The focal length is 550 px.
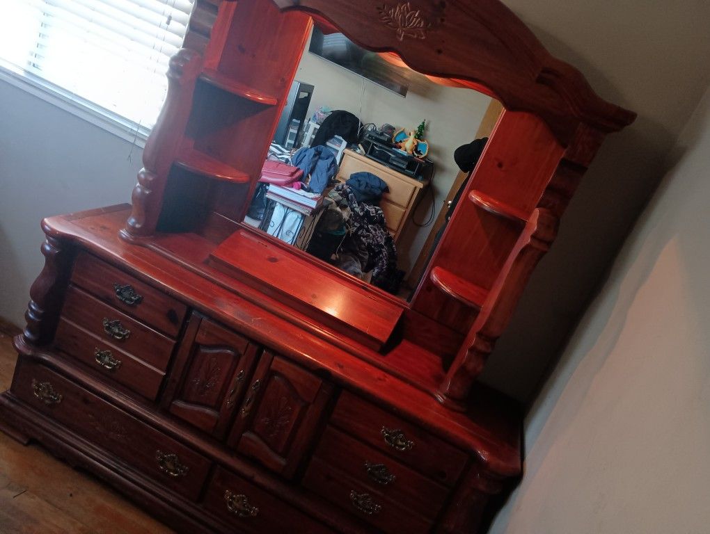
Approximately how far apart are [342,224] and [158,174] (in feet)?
1.94

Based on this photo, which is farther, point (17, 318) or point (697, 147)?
point (17, 318)

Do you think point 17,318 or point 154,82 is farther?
point 17,318

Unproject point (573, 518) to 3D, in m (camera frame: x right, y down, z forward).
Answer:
(0.38, 0.43, 0.95)

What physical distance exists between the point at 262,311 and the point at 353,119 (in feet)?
2.20

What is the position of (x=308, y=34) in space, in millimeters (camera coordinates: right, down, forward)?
(-147, -730, 1734)

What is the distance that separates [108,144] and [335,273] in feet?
3.38

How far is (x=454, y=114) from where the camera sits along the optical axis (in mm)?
1683

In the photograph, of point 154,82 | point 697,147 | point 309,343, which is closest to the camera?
point 697,147

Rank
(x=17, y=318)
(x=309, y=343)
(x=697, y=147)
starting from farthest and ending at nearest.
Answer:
(x=17, y=318) > (x=309, y=343) > (x=697, y=147)

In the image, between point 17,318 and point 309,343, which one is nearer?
point 309,343

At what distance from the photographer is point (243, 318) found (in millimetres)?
1569

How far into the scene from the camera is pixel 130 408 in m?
1.71

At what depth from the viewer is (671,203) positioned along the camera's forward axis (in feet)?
4.15

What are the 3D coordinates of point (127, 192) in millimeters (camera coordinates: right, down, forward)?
(-877, -286, 2133)

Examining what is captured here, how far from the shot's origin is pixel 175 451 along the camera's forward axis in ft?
5.60

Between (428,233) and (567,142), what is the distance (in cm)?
49

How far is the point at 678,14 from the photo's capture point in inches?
59.6

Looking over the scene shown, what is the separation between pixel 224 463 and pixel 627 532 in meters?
1.20

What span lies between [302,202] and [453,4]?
75 centimetres

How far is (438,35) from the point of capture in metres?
1.52

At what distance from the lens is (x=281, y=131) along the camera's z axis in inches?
71.9

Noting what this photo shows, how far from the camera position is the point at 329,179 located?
181cm
